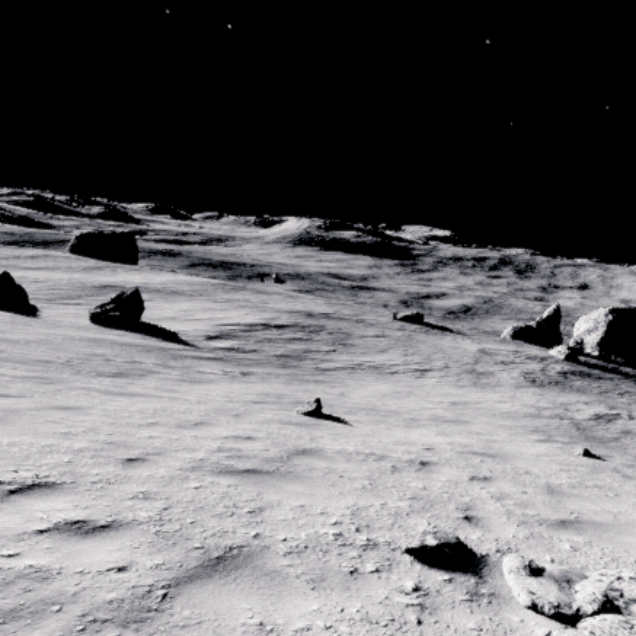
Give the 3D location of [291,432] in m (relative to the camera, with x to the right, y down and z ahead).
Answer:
(-0.49, 2.29, 9.00)

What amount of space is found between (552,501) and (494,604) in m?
3.98

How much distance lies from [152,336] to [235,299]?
2255 centimetres

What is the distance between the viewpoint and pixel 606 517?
5.91 meters

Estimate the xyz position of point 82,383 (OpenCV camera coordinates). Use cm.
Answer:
(-541, 159, 1117)

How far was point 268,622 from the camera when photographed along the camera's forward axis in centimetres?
265

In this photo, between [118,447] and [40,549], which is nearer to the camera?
[40,549]

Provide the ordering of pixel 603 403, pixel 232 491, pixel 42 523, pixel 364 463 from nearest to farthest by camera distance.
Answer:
1. pixel 42 523
2. pixel 232 491
3. pixel 364 463
4. pixel 603 403

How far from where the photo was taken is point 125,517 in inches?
156

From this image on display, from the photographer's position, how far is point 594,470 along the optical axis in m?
9.08

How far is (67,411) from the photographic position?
310 inches

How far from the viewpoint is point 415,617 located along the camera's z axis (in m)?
2.89

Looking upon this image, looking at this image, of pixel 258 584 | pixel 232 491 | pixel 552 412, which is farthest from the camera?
pixel 552 412

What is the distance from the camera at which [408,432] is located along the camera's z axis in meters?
11.2

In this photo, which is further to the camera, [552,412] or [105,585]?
[552,412]

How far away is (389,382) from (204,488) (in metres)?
16.2

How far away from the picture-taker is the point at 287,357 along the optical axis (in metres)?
24.0

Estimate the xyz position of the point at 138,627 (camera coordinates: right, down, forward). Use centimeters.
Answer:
(-98, 171, 246)

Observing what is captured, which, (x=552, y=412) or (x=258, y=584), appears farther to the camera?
(x=552, y=412)

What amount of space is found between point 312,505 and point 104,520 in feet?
6.81

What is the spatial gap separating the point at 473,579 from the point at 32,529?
11.4ft

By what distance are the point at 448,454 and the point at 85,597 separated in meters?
7.62

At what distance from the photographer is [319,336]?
104 ft
